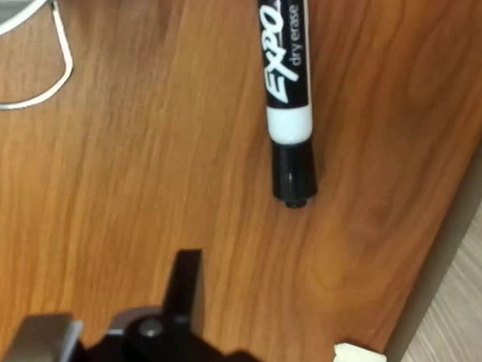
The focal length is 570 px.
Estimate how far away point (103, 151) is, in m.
0.22
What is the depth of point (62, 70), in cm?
20.9
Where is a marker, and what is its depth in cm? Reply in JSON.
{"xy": [286, 63], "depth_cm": 19.5}
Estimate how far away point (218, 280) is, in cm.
24.8
